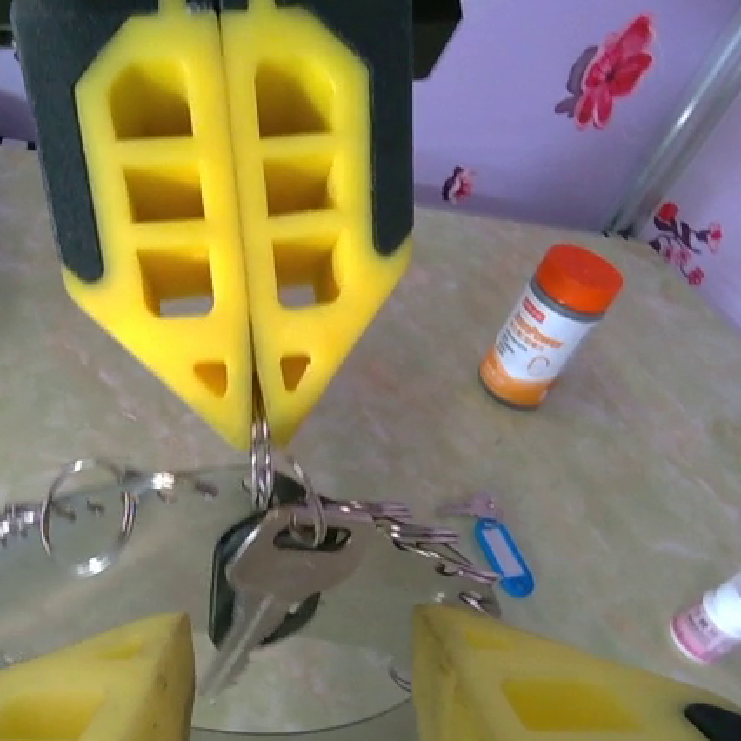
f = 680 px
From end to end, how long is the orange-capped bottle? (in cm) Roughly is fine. 11
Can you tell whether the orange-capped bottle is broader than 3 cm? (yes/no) yes
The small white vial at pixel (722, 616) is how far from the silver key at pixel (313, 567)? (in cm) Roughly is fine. 33
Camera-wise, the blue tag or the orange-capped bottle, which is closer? blue tag
